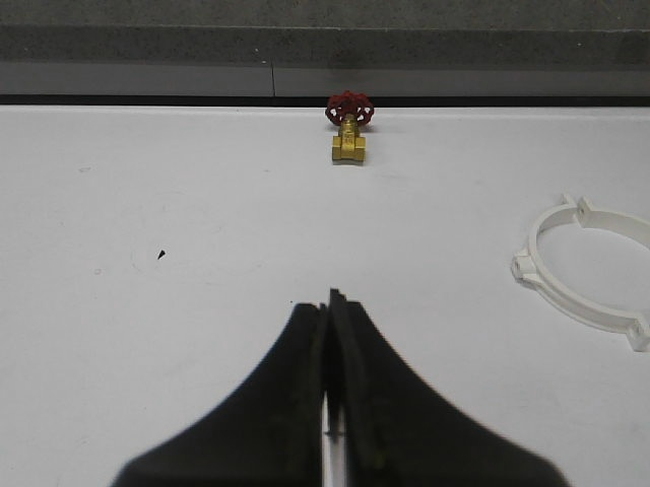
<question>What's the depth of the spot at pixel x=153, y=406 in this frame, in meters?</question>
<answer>Looks like 0.335 meters.</answer>
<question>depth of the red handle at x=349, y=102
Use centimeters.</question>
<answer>Estimated at 51.9 centimeters.</answer>
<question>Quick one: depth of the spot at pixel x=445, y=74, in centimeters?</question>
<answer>It's about 55.3 centimeters away.</answer>
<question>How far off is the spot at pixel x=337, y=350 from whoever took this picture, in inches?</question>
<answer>It's 4.1 inches away.</answer>
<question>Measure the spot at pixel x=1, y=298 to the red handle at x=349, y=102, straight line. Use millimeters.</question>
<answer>~357 millimeters</answer>
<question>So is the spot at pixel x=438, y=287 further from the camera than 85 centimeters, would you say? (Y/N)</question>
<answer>N</answer>
